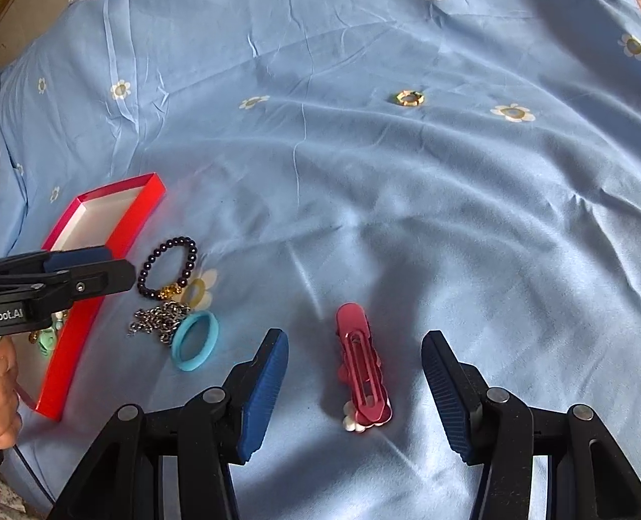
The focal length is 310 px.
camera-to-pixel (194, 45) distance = 43.1 cm
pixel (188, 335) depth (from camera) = 18.2 cm
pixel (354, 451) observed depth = 11.0 cm
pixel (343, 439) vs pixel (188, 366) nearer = pixel (343, 439)
